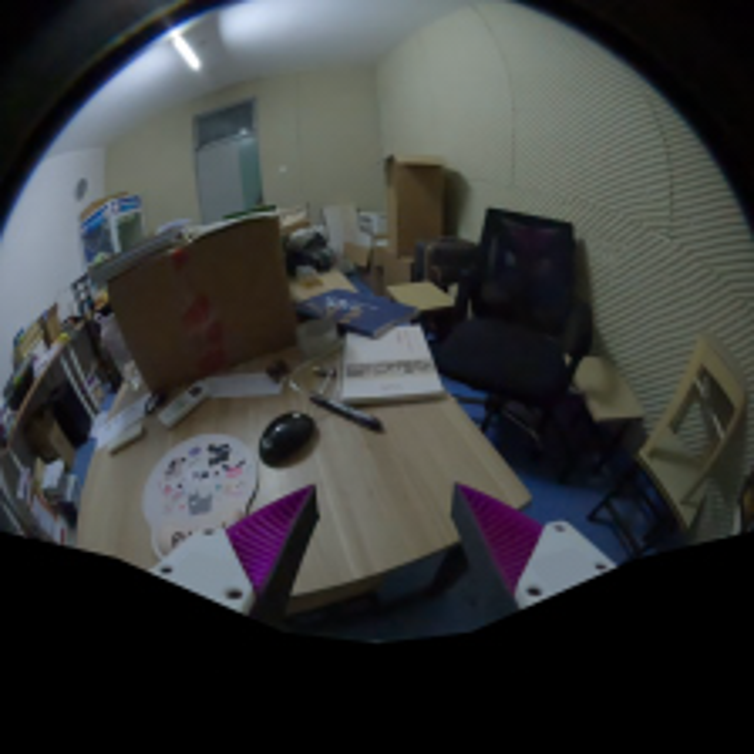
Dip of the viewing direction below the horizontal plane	38°
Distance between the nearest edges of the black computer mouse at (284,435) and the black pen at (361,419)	4.4 cm
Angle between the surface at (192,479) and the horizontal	1°
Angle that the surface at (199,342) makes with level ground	89°
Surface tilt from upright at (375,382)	89°
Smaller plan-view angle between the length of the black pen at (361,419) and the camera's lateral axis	34°
